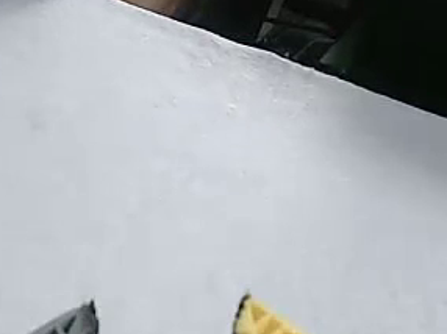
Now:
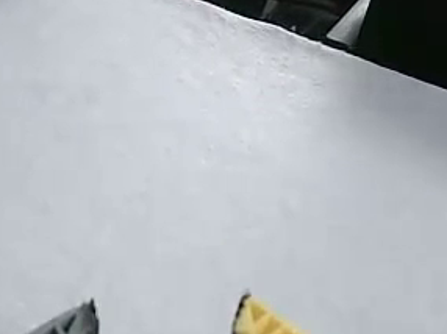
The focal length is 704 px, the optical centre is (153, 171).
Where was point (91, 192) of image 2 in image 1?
[88, 216]
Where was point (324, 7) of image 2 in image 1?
[318, 29]
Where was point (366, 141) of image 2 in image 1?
[359, 164]
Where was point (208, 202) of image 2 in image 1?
[204, 225]
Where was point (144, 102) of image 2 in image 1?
[141, 126]
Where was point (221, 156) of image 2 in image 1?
[216, 180]
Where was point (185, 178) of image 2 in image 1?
[181, 202]
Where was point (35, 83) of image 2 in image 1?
[33, 108]
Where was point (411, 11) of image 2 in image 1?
[403, 36]
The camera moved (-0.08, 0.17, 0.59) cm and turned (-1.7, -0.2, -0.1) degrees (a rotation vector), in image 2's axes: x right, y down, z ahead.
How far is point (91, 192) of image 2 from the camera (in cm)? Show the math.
In image 1: (88, 216)
Lens distortion: small
Without the rotation = (88, 216) rotated by (1.7, 0.2, 0.1) degrees = (91, 195)
Parallax in y = 195 - 192 = 3 px, too small to triangulate
Depth by eye ≈ 33.9 cm
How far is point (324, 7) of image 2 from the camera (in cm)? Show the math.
In image 1: (318, 29)
Lens distortion: small
Without the rotation = (318, 29) rotated by (1.7, 0.2, 0.1) degrees = (322, 7)
Parallax in x = 322 - 324 = -2 px, too small to triangulate
Depth by eye ≈ 163.1 cm
